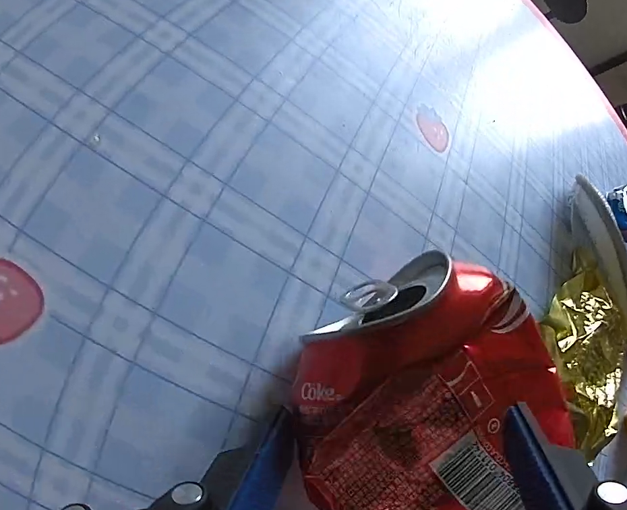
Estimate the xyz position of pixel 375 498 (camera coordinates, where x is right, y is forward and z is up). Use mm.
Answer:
(14, 93, -63)

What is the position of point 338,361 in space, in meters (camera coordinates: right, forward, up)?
(0.006, 0.107, -0.028)

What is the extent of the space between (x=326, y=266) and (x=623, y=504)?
0.416 ft

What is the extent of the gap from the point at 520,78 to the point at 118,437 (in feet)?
1.25

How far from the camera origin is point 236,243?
0.14 metres

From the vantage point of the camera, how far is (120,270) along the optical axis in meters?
0.12

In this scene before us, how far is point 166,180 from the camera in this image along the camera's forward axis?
0.14 meters

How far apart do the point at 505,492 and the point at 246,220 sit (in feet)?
0.40

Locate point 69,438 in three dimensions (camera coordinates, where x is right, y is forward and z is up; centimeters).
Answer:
(-7.5, 9.8, -4.9)

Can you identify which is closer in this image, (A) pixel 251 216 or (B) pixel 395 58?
(A) pixel 251 216

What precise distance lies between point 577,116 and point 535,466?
1.448ft

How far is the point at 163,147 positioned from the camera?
5.51 inches

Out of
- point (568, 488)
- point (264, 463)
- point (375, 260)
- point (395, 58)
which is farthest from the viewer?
point (395, 58)

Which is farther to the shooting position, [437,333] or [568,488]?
[437,333]

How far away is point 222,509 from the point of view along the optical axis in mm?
69

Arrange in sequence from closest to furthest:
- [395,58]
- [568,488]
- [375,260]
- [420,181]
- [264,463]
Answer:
[568,488] < [264,463] < [375,260] < [420,181] < [395,58]

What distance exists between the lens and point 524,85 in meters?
0.32

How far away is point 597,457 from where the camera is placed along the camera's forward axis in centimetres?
22.2

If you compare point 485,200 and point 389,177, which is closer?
point 389,177

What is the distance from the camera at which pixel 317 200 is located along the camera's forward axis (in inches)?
6.53

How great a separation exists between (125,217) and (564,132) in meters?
0.38

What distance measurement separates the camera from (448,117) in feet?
0.76
